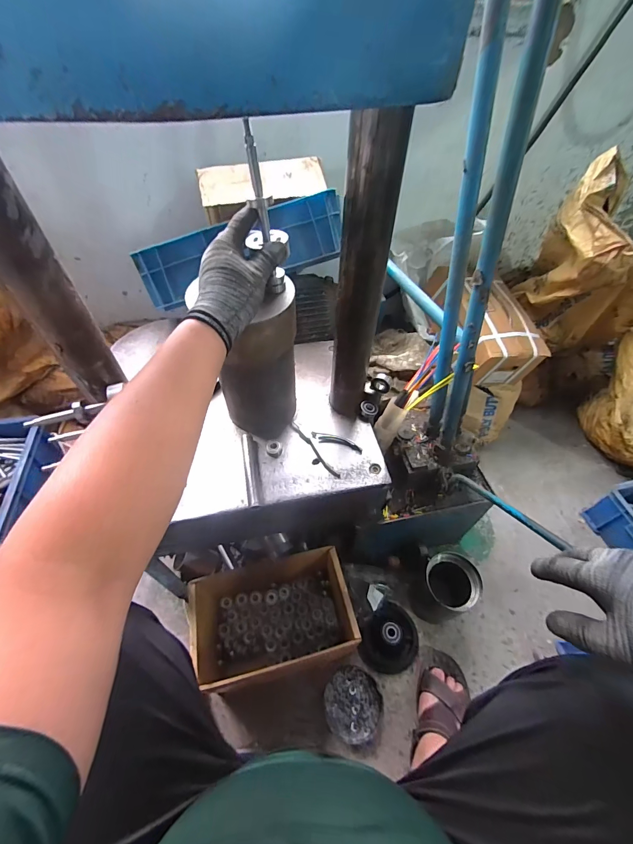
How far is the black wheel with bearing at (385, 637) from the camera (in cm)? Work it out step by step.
Edge pixels: (387, 599), (387, 675)
Actual size ≈ 17.4 cm
Size in pixels = 675 − 599 = 76 px
Focal length ≈ 350 px
Distance from the camera = focal length × actual size / size in pixels = 350 × 17.4 / 76 = 80.1 cm
